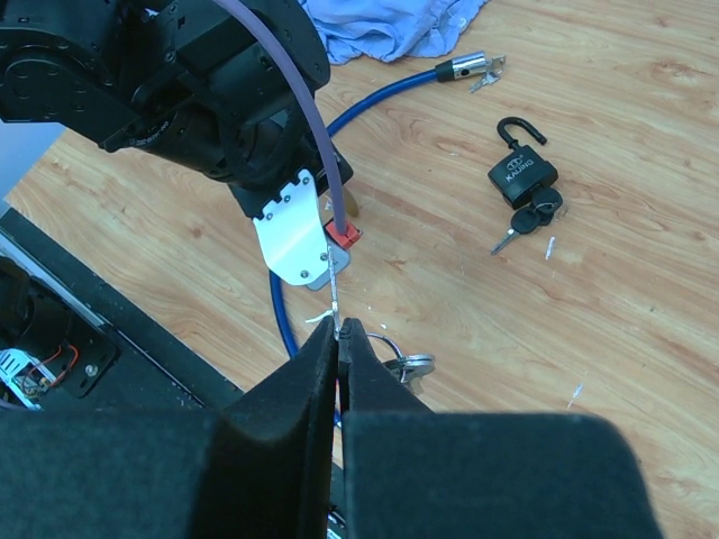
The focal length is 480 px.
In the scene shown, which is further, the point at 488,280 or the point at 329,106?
the point at 329,106

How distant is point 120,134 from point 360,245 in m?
0.316

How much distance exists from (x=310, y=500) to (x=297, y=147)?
313 millimetres

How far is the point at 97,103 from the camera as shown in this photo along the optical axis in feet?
0.794

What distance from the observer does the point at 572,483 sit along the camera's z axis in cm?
3.1

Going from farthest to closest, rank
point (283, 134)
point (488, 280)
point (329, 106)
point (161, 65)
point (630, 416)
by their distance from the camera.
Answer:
point (329, 106)
point (488, 280)
point (630, 416)
point (283, 134)
point (161, 65)

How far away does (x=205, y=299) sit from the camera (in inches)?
22.46

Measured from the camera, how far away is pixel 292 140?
1.129 feet

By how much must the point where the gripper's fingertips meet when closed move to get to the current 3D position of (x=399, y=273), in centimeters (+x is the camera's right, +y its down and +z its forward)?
(4.8, -1.5, 37.2)

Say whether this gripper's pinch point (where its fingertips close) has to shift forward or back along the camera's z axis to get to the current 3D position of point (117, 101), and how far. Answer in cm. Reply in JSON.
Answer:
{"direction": "forward", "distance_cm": 9.3}

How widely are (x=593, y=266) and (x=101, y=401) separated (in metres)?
0.554

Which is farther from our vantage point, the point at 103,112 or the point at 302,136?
the point at 302,136

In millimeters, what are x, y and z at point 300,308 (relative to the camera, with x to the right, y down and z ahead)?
(-65, 43, 534)

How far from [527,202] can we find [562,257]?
2.71 inches

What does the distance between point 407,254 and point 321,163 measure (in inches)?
7.84

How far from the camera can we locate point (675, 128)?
0.504 m

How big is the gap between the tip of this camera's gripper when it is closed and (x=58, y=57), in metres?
0.193

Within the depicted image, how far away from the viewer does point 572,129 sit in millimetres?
534

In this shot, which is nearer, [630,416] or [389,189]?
[630,416]

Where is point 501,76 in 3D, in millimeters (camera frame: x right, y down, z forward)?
(174, -236, 586)

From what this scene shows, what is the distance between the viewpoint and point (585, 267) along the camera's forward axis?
473 mm

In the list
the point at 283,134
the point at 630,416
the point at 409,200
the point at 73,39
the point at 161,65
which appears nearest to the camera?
the point at 73,39

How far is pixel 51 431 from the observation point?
3.4 cm

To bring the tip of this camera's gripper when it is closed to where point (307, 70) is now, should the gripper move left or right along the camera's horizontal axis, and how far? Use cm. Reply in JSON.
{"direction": "left", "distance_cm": 2.3}

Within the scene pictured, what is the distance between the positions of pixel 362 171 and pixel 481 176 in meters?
0.141

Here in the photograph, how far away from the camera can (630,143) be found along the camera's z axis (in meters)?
0.512

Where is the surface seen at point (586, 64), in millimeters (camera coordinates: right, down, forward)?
(269, -242, 562)
